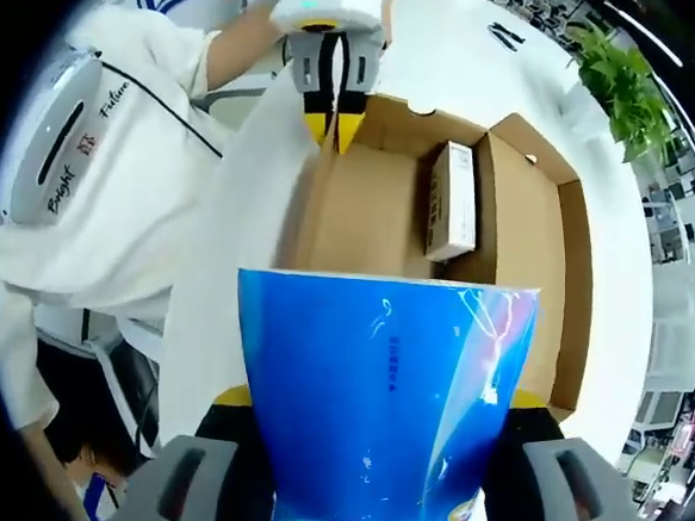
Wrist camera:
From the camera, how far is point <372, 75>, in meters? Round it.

Roughly 0.17 meters.

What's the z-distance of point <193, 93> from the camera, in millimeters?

Roughly 258 millimeters.

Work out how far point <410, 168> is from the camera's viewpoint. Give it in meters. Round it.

Roughly 0.29 meters.

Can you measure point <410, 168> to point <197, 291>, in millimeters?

Roughly 286 millimeters.

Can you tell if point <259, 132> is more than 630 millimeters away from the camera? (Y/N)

N.

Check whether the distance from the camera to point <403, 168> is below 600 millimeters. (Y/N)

Y.

